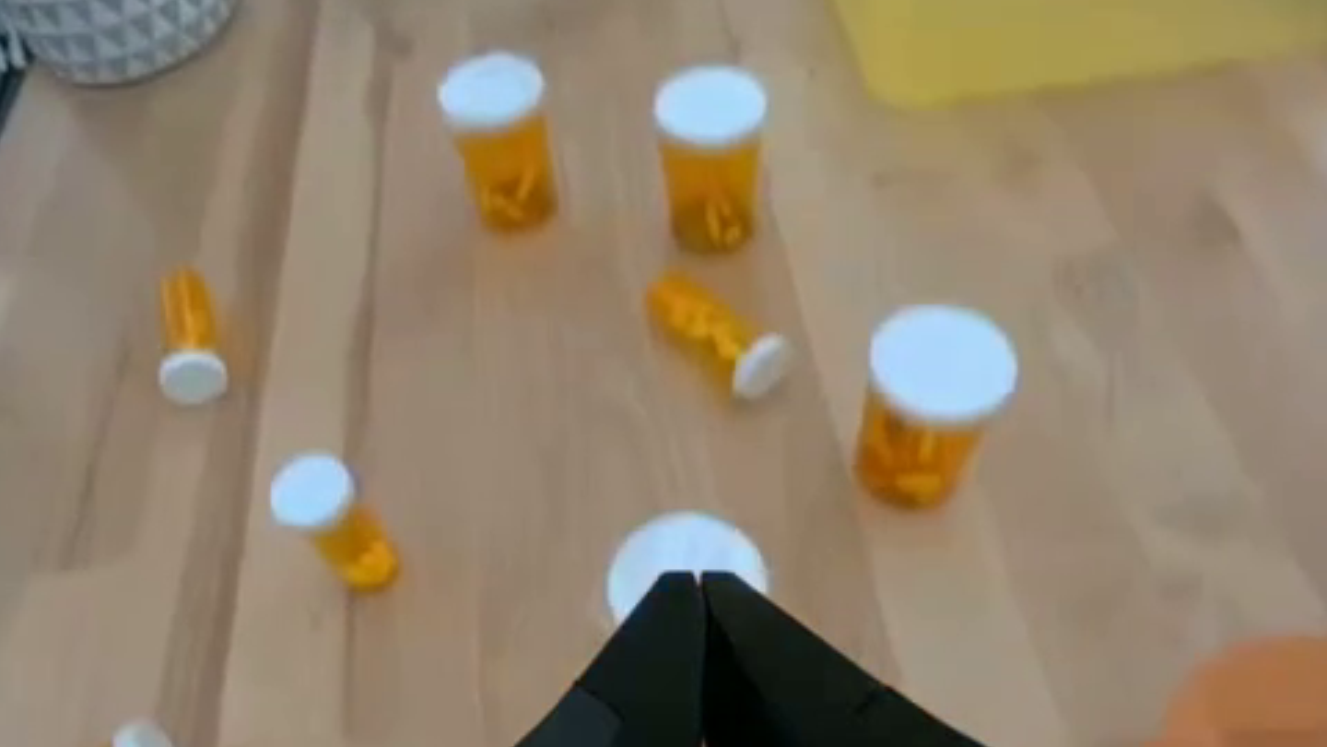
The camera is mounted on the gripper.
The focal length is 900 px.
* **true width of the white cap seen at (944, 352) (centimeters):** 4.3
